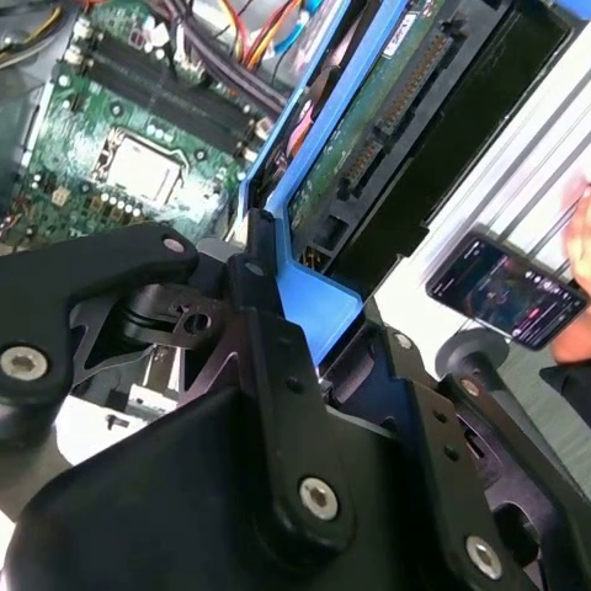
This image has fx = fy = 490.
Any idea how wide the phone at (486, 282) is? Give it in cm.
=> 7.9 cm
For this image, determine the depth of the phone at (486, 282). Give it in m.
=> 0.481 m
